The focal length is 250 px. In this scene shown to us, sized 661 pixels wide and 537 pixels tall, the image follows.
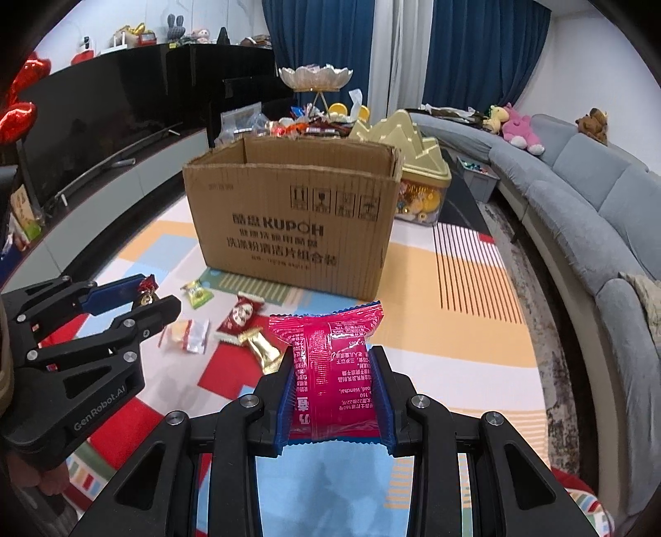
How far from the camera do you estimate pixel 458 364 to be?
24.3 centimetres

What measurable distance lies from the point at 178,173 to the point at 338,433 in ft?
5.621

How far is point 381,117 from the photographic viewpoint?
6.937 feet

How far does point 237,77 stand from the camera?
1594 millimetres

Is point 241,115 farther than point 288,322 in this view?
Yes

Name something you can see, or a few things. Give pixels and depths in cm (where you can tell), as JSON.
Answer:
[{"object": "pink snack packet", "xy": [330, 367], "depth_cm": 9.9}, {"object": "black television", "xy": [123, 108]}, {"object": "stand", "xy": [315, 78], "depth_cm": 46.5}, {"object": "gold-lidded container", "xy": [417, 181], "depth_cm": 37.6}]

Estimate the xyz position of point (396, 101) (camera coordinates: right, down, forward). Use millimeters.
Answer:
(612, -1789, 1974)

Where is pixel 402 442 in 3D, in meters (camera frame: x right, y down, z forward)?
(0.020, 0.045, 0.061)

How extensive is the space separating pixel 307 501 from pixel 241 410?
155mm

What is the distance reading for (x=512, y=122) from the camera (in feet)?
4.905

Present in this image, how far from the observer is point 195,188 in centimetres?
23.5

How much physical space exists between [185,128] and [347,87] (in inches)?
61.70

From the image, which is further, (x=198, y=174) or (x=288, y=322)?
(x=198, y=174)

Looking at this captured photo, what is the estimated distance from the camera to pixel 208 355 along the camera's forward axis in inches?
9.40

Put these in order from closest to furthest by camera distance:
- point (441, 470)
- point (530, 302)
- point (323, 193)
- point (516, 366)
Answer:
point (441, 470) → point (323, 193) → point (516, 366) → point (530, 302)

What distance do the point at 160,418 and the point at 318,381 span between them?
8.10 inches

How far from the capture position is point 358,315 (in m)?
0.122

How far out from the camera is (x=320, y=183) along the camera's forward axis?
206 mm
